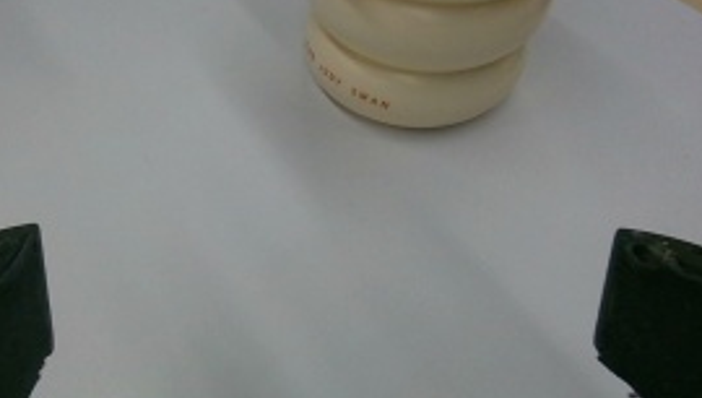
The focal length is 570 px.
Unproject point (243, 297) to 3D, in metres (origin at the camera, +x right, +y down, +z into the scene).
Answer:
(-0.041, 0.037, 0.207)

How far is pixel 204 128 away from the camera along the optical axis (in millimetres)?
256

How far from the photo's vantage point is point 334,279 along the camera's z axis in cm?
21.5

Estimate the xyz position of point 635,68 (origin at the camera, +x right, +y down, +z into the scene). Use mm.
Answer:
(139, -64, 301)

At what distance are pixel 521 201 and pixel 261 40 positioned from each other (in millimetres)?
154

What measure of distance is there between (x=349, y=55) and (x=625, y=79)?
14.3 centimetres

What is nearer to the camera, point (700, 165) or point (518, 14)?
point (518, 14)

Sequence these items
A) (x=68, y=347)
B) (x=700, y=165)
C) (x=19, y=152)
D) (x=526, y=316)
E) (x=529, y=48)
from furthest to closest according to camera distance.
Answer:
(x=529, y=48) > (x=700, y=165) > (x=19, y=152) > (x=526, y=316) > (x=68, y=347)

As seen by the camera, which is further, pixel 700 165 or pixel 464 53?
pixel 700 165

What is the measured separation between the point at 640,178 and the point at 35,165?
0.263 meters

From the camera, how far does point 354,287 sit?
21.4 centimetres

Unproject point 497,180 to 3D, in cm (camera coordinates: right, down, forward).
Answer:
(6.1, -0.8, 25.1)

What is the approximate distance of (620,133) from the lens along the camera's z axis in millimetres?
273

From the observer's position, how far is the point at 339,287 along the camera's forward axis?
0.700 ft

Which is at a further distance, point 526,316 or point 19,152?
point 19,152

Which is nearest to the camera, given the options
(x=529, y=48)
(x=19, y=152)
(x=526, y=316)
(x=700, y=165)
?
(x=526, y=316)

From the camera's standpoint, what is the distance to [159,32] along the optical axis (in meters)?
0.296

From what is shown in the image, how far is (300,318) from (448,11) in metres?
0.124

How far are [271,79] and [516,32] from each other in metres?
0.114

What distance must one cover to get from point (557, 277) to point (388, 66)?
0.105m

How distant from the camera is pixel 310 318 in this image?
20.5 cm

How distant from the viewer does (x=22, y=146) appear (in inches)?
9.48

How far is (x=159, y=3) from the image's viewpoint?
1.021ft
